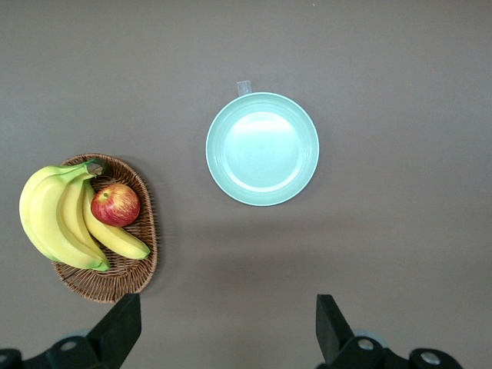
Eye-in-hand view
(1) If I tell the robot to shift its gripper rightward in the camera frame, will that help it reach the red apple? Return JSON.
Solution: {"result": "no"}
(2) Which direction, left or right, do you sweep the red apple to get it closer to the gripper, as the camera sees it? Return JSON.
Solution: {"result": "right"}
